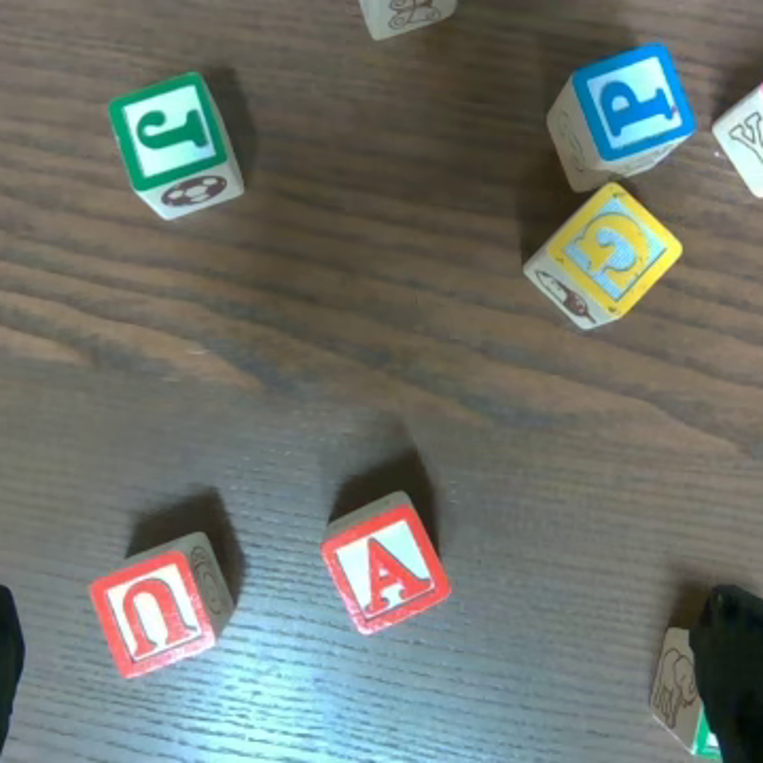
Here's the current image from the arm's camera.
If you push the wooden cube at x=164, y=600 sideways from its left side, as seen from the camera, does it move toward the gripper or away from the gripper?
toward the gripper
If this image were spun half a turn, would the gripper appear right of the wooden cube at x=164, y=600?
no
